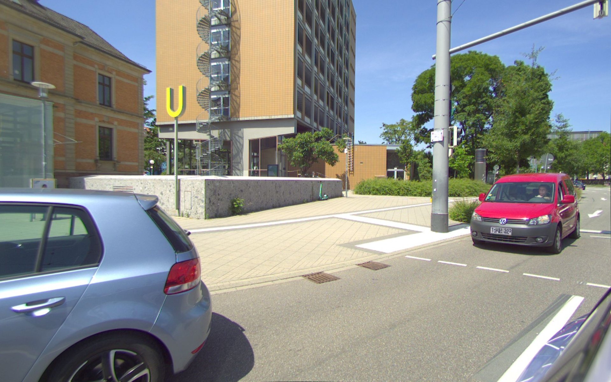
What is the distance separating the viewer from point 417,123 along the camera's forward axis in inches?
2244

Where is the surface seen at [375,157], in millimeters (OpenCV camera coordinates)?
(8281, -3218, 35251)

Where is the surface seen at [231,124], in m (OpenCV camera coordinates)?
(-7.85, -6.84, 35.73)

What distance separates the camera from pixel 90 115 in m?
24.5

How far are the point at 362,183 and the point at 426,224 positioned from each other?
1885cm

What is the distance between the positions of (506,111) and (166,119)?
34.9m

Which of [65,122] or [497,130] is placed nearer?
[497,130]

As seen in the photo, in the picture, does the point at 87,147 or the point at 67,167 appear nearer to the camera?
the point at 67,167

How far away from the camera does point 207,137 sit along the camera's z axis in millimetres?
36792

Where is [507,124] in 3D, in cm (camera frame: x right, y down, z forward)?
(1070, -314, 1637)

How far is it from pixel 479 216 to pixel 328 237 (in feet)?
12.5

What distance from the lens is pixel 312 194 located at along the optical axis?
1858cm

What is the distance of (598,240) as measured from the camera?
8.17m

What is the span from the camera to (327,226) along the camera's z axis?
996 cm

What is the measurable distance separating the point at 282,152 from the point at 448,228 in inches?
1146

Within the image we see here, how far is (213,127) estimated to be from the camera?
3644 cm

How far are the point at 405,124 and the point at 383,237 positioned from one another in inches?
2969

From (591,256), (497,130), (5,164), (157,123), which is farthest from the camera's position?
(157,123)

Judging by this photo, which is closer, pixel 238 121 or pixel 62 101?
pixel 62 101

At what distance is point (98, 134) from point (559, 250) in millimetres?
29205

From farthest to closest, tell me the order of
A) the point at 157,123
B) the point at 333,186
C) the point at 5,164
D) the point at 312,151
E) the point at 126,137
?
1. the point at 157,123
2. the point at 312,151
3. the point at 126,137
4. the point at 333,186
5. the point at 5,164

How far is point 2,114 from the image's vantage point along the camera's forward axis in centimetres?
1177

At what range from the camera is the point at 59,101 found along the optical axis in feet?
70.8
